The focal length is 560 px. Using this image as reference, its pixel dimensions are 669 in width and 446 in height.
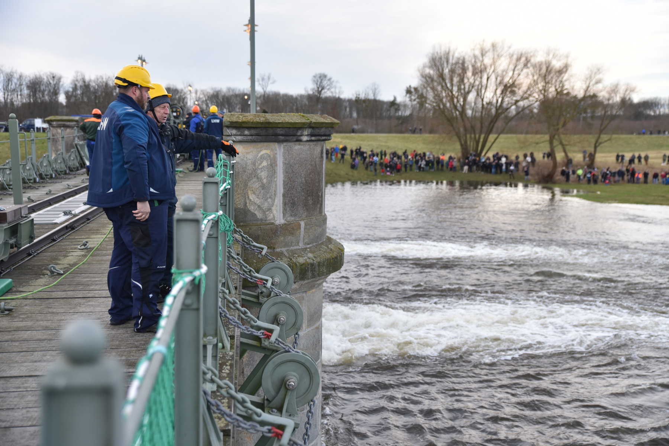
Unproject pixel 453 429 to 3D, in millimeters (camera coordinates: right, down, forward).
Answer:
(1888, 3278, 8883)

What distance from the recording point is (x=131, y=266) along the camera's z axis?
14.4ft

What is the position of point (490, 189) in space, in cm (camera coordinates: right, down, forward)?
(1174, -251, 4222)

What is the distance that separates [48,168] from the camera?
50.1ft

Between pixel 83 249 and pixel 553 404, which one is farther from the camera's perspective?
pixel 553 404

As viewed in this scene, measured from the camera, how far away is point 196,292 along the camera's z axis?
1.77 m

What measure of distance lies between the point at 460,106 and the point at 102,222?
2016 inches

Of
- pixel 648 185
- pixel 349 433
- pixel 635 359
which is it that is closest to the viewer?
pixel 349 433

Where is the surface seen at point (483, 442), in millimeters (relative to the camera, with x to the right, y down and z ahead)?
(2253, 3316, 8484)

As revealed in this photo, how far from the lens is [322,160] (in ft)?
21.8

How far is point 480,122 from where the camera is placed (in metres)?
57.9

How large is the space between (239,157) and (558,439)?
21.0 feet

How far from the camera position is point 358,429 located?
8.95m

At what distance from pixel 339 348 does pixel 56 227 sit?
19.9 ft

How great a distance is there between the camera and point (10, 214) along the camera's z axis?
602cm

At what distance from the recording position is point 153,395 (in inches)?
55.5

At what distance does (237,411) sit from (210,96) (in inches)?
3051

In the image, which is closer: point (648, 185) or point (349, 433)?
point (349, 433)

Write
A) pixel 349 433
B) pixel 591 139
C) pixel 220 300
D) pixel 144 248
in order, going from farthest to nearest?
pixel 591 139 > pixel 349 433 > pixel 144 248 > pixel 220 300

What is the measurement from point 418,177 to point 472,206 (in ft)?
58.6

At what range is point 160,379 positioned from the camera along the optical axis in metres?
1.50

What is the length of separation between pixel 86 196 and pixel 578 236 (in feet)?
63.4

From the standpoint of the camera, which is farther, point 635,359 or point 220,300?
point 635,359
